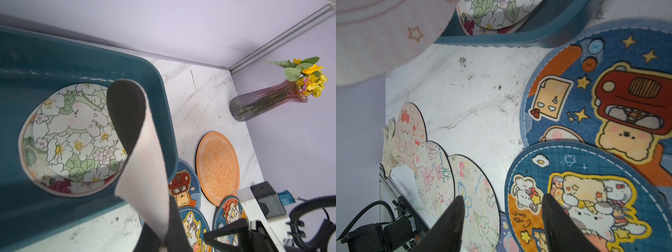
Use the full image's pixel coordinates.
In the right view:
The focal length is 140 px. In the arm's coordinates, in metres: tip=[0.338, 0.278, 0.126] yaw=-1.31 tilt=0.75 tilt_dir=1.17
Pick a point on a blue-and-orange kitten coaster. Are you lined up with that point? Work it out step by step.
Blue-and-orange kitten coaster: at (588, 206)
Spot straight below the gripper: (553, 163)
Error right in the image: about 0.038 m
Error up in the image: about -0.042 m
Image right, in the arm's axes = (cos(yaw), sin(yaw)) = (cos(-1.31), sin(-1.31)) = (0.258, -0.966)
Image up, in the arm's axes = (-sin(yaw), cos(yaw)) = (0.966, 0.258)
Move = error right * image right + error up * image up = 0.038 * (0.258, -0.966) + (-0.042) * (0.966, 0.258) = (-0.031, -0.048) m
Target = tip + move = (0.338, 0.278) + (-0.031, -0.048) = (0.307, 0.230) m
Length of the move = sqrt((-0.031)^2 + (-0.048)^2) = 0.057 m
Lined up (within 0.02 m)? 0.057 >= 0.02, so no
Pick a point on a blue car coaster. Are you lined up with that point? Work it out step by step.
Blue car coaster: at (632, 95)
Spot straight below the gripper: (553, 163)
Error right in the image: about 0.072 m
Error up in the image: about 0.073 m
Image right, in the arm's axes = (cos(yaw), sin(yaw)) = (cos(-1.31), sin(-1.31)) = (0.258, -0.966)
Image up, in the arm's axes = (-sin(yaw), cos(yaw)) = (0.966, 0.258)
Move = error right * image right + error up * image up = 0.072 * (0.258, -0.966) + 0.073 * (0.966, 0.258) = (0.089, -0.051) m
Target = tip + move = (0.338, 0.278) + (0.089, -0.051) = (0.427, 0.227) m
Length of the move = sqrt(0.089^2 + (-0.051)^2) = 0.103 m
Lined up (within 0.02 m)? 0.103 >= 0.02, so no
